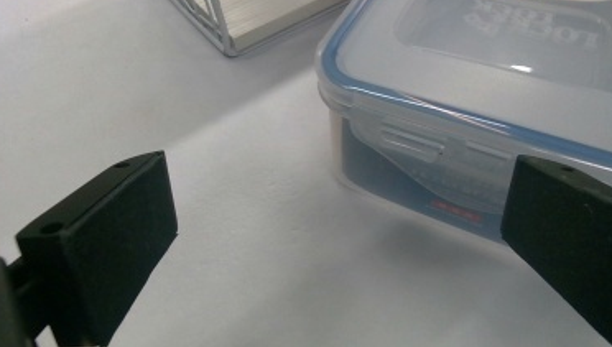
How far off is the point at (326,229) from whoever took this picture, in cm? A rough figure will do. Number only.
16
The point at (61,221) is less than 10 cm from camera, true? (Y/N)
Y
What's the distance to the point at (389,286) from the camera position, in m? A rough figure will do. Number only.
0.14
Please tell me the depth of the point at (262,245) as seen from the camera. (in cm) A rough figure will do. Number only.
16
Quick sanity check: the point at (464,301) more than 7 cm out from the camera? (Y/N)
Y
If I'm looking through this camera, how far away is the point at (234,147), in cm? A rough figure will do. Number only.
19
